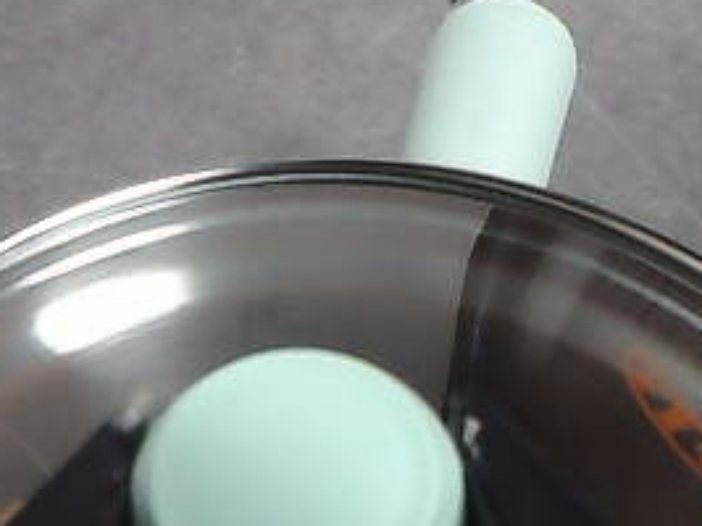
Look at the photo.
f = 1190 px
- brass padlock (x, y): Brass padlock not visible.
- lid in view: Yes.
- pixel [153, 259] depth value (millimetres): 188
